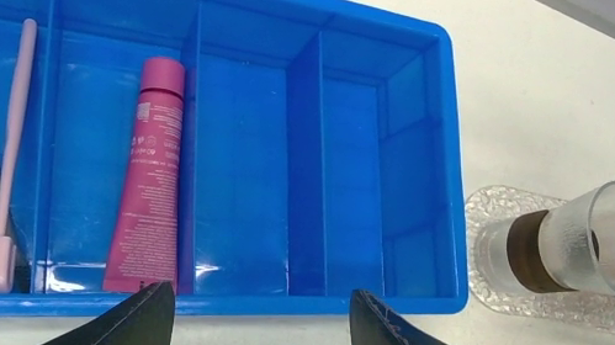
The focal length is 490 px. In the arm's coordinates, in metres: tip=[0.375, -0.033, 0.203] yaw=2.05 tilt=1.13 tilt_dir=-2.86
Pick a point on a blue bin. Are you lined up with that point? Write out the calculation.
Blue bin: at (321, 178)
Spot straight below the gripper: (190, 314)
Gap right in the image ~ 0.084 m
Gap up in the image ~ 0.090 m
Image right, in the arm's axes = (cos(yaw), sin(yaw)) = (cos(2.05), sin(2.05)) = (-0.461, 0.887)
Image up, in the arm's axes = (-sin(yaw), cos(yaw)) = (-0.887, -0.461)
Move = gap right * image right + gap up * image up = 0.084 * (-0.461, 0.887) + 0.090 * (-0.887, -0.461) = (-0.119, 0.033) m
Goal = tip + move = (0.375, -0.033) + (-0.119, 0.033) = (0.256, 0.000) m
Length of the move = sqrt((-0.119)**2 + 0.033**2) = 0.123 m
Lined up (within 0.02 m)? 0.123 >= 0.02, so no
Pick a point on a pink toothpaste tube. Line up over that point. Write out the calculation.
Pink toothpaste tube: at (143, 254)
Spot straight below the gripper: (190, 314)
Gap right in the image ~ -0.019 m
Gap up in the image ~ 0.039 m
Image right, in the arm's axes = (cos(yaw), sin(yaw)) = (cos(2.05), sin(2.05)) = (-0.461, 0.887)
Image up, in the arm's axes = (-sin(yaw), cos(yaw)) = (-0.887, -0.461)
Move = gap right * image right + gap up * image up = -0.019 * (-0.461, 0.887) + 0.039 * (-0.887, -0.461) = (-0.026, -0.035) m
Goal = tip + move = (0.375, -0.033) + (-0.026, -0.035) = (0.349, -0.068) m
Length of the move = sqrt((-0.026)**2 + (-0.035)**2) = 0.044 m
Already lined up (within 0.02 m)? 0.044 >= 0.02, so no
